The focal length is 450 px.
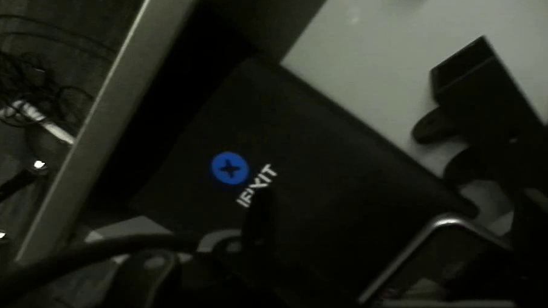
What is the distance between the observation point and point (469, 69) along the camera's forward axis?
20.3 cm

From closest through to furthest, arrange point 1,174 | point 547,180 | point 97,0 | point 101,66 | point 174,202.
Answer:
point 547,180, point 174,202, point 97,0, point 101,66, point 1,174

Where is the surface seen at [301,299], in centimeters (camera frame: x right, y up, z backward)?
(0.5, -2.9, -8.9)

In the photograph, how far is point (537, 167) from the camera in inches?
8.02

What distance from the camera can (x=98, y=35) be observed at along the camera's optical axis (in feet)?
4.027

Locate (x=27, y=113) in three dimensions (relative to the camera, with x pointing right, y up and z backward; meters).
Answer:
(-0.727, 0.121, -1.389)

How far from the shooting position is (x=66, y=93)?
135.8 cm

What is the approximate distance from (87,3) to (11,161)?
69.3 centimetres

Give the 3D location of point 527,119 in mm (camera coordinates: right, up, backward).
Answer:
(115, 16, -193)

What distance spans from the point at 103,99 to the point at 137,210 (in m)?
0.096

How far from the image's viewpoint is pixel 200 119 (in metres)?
0.244

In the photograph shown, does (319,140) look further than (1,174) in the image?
No

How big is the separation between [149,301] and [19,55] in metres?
1.454

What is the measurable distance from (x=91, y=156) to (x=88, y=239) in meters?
0.083

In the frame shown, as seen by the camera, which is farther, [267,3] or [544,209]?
[267,3]

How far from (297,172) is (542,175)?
4.87 inches

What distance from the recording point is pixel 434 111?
0.767 feet

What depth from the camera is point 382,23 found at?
223 millimetres

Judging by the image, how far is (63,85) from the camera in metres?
1.337

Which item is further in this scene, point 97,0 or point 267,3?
point 97,0

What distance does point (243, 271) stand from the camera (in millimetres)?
106

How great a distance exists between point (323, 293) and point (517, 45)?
18.2 cm

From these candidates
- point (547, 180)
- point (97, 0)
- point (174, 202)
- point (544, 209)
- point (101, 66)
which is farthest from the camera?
point (101, 66)
